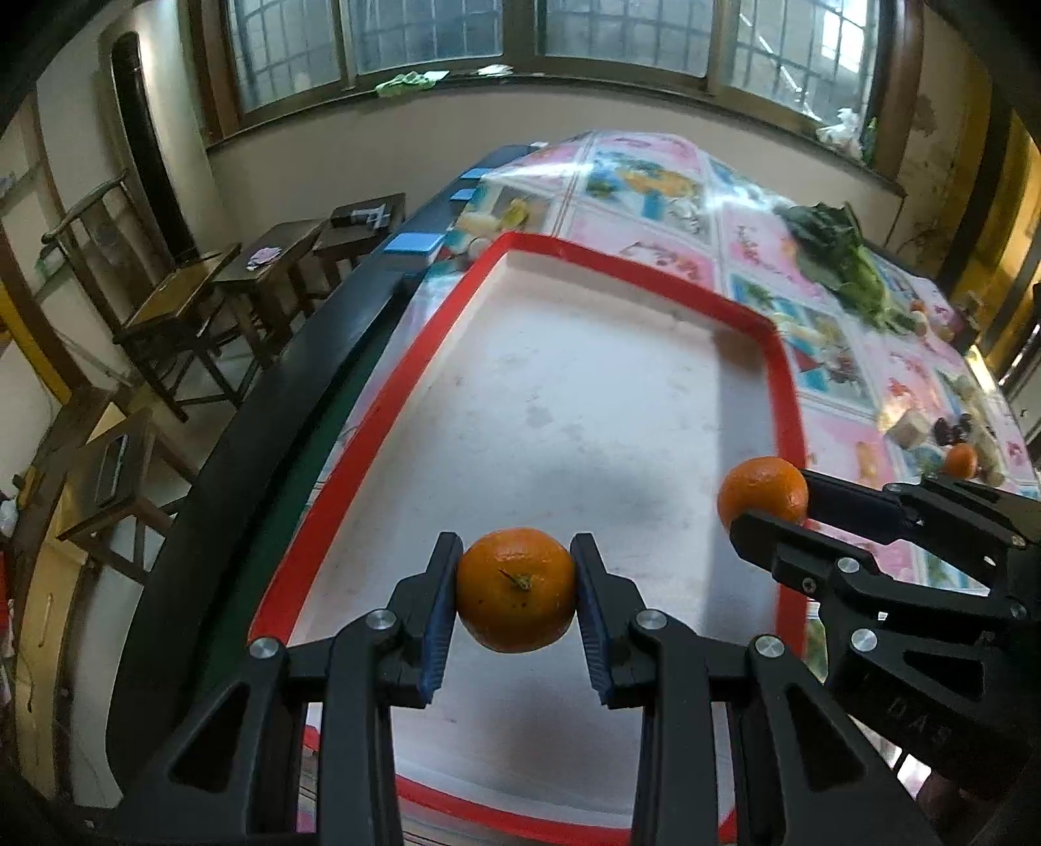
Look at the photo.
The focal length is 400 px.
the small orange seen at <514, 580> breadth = 2.9 centimeters.
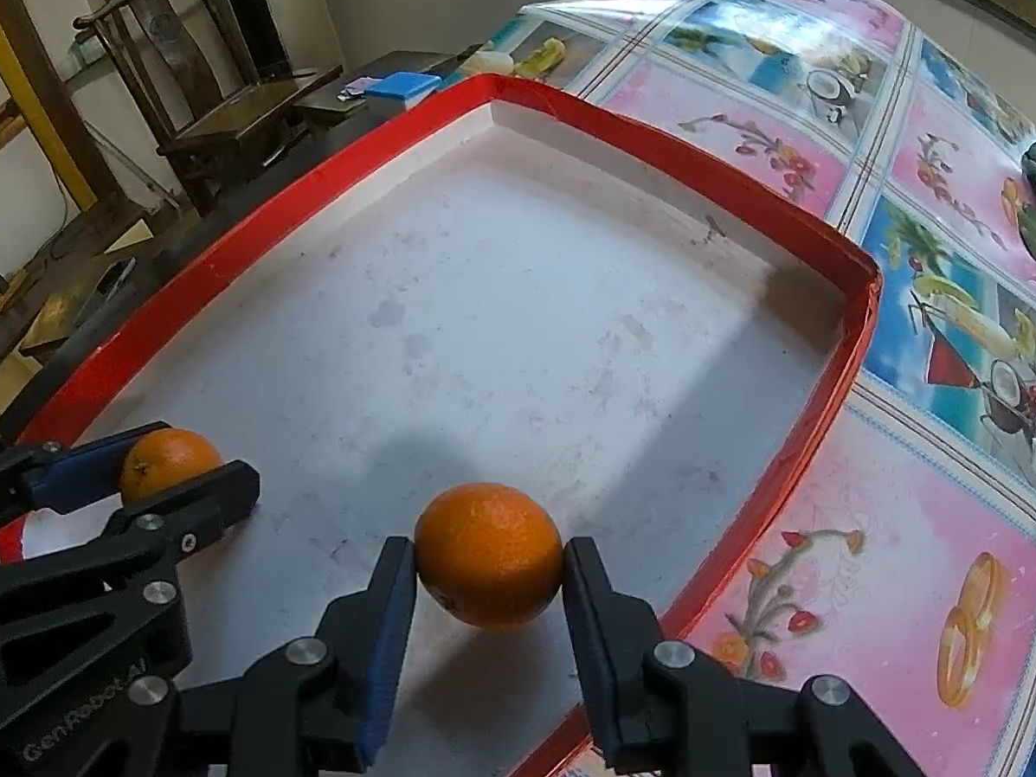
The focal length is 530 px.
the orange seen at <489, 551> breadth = 3.1 centimeters.
